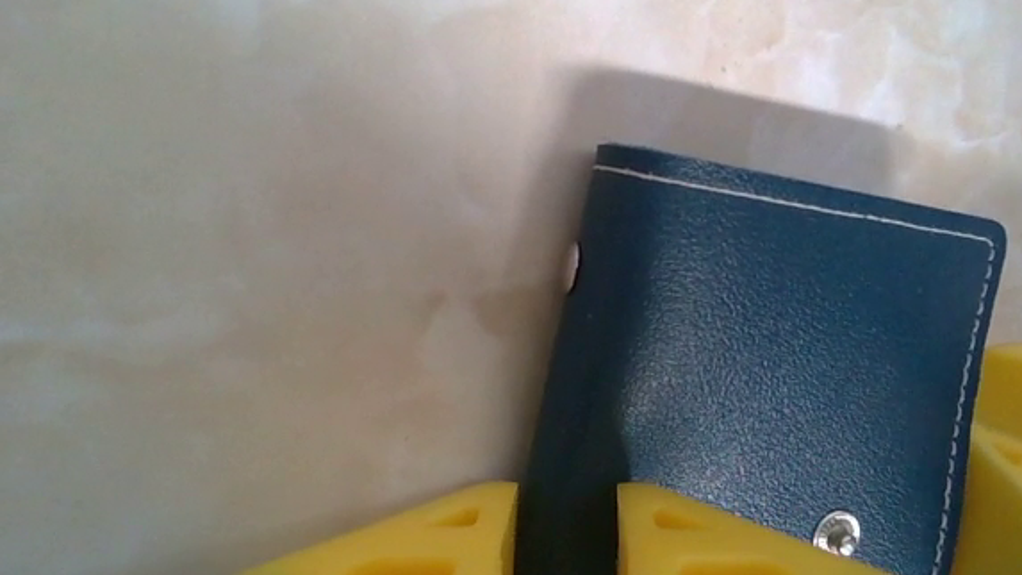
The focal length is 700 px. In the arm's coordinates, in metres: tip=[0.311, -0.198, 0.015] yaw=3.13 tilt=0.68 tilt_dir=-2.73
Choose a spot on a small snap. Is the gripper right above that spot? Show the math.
Small snap: at (835, 534)
Going straight down, the gripper lands at: (564, 515)
Gap right in the picture ≈ 0.041 m
Gap up in the picture ≈ -0.011 m
Picture right, in the arm's axes = (cos(yaw), sin(yaw)) = (cos(3.13), sin(3.13)) = (-1.000, 0.012)
Picture up, in the arm's axes = (-sin(yaw), cos(yaw)) = (-0.012, -1.000)
Move = gap right · picture right + gap up · picture up = 0.041 · (-1.000, 0.012) + (-0.011) · (-0.012, -1.000) = (-0.041, 0.011) m
Target = tip + move = (0.311, -0.198) + (-0.041, 0.011) = (0.270, -0.187) m
Length of the move = √((-0.041)² + 0.011²) = 0.042 m
Lined up (within 0.02 m)? 0.042 ≥ 0.02, so no
